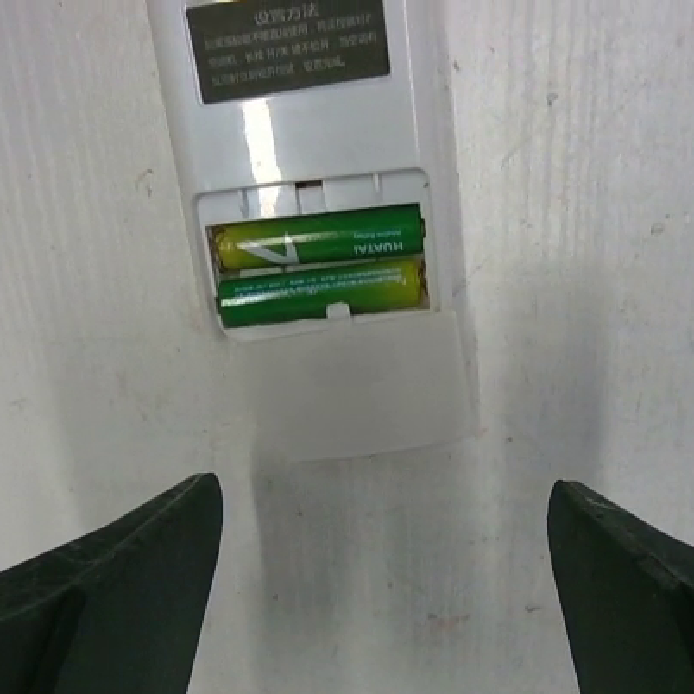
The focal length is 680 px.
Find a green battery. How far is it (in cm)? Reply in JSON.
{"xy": [382, 232], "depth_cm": 13.8}
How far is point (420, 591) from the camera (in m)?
0.18
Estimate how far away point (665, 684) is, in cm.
8.8
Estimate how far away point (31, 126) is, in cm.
15.1
